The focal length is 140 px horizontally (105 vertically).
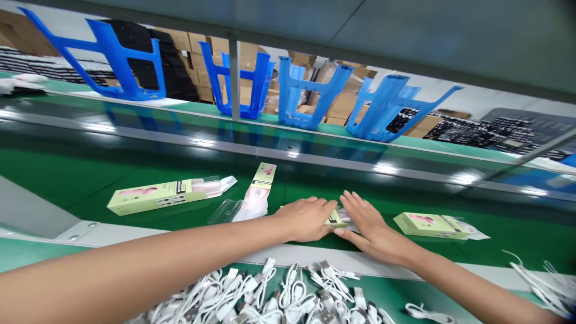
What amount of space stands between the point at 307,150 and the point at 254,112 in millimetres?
524

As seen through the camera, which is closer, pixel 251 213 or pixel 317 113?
pixel 251 213

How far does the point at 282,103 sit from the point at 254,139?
0.371 meters

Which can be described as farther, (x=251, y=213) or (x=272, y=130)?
(x=272, y=130)

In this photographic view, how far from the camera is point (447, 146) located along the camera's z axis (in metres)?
1.169

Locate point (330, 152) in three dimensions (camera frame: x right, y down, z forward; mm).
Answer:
(366, -95, 1112)

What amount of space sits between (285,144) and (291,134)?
113 millimetres

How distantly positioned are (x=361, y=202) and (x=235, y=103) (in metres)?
0.864

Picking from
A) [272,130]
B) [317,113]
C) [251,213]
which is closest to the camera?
[251,213]

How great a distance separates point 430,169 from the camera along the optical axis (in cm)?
115.7

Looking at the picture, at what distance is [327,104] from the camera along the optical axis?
2.701ft

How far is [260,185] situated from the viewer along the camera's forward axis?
1.144ft

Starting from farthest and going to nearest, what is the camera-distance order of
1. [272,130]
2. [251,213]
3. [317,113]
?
[272,130]
[317,113]
[251,213]

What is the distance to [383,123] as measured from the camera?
1.061 metres

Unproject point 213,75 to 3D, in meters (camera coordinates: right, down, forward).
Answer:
(-0.379, -0.622, 0.762)

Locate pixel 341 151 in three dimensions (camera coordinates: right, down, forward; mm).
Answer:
(451, -104, 1096)

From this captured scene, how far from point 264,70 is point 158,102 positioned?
2.522 feet

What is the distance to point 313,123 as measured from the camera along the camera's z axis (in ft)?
3.076

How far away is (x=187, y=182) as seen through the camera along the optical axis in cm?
31.7

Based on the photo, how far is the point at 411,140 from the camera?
111.5cm

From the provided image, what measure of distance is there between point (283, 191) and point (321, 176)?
0.947m

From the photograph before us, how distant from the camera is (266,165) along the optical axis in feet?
1.388
